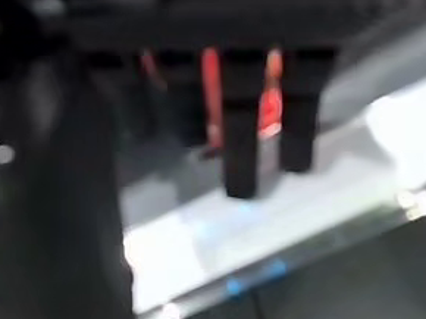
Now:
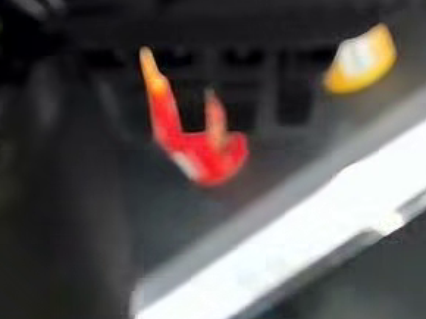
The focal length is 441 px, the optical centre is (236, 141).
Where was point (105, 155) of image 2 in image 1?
on the gripper
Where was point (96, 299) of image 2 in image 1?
on the gripper
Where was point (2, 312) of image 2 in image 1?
on the gripper
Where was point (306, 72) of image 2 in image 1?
on the gripper
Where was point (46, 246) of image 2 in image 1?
on the gripper
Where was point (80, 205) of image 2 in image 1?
on the gripper
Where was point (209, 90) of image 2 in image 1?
on the gripper
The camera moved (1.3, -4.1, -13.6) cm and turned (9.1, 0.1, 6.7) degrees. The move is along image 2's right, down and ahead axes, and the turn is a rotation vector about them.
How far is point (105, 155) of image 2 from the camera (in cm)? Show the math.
Match in image 1: it moves with the camera, so can't triangulate
Depth ~ 7.2 cm
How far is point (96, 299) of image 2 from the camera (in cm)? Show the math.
Match in image 1: it moves with the camera, so can't triangulate
Depth ~ 7.1 cm
